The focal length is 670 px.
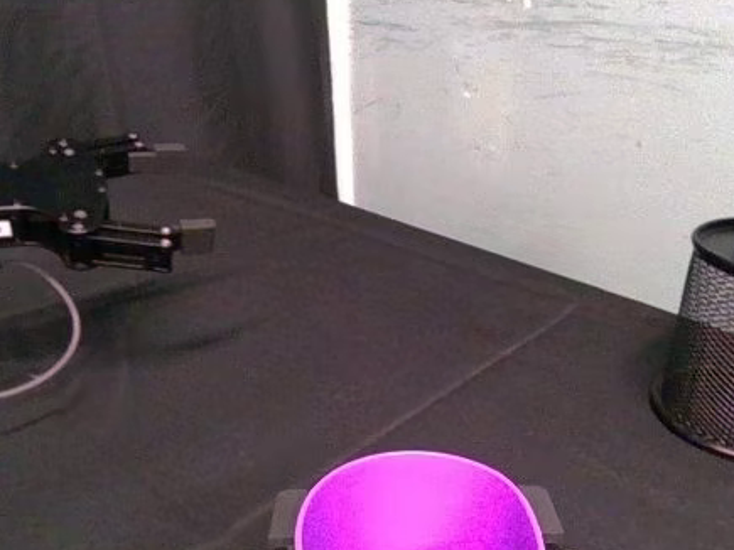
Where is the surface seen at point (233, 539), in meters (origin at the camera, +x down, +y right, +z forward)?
(0.113, -0.057, 0.278)

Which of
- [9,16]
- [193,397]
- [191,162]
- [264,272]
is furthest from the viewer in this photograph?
[191,162]

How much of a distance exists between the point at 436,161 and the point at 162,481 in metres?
0.738

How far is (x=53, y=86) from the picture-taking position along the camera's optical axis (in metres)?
0.760

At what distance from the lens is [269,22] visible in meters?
0.960

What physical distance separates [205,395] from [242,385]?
2.3 cm

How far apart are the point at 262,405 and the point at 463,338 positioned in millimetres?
144

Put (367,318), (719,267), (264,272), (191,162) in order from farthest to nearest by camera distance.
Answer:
(191,162) → (264,272) → (367,318) → (719,267)

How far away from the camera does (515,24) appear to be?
0.806 meters

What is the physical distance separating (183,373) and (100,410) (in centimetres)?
5.4

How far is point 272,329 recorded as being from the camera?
0.452 m

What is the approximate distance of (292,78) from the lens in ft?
3.333

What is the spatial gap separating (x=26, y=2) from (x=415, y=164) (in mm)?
542

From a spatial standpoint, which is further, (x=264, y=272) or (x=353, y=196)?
(x=353, y=196)

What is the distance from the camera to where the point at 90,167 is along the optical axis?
371 mm

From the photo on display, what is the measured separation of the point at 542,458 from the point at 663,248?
1.631 feet

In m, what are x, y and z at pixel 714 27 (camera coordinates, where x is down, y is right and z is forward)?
(-0.236, 0.331, 0.640)

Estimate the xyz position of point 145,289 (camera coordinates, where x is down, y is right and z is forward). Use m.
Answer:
(0.011, -0.172, 0.514)

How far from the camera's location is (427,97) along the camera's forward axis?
3.119 feet

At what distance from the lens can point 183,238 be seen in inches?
14.06

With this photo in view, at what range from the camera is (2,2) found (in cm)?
69.7

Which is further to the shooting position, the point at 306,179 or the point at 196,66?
the point at 306,179

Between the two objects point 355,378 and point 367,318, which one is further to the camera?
point 367,318
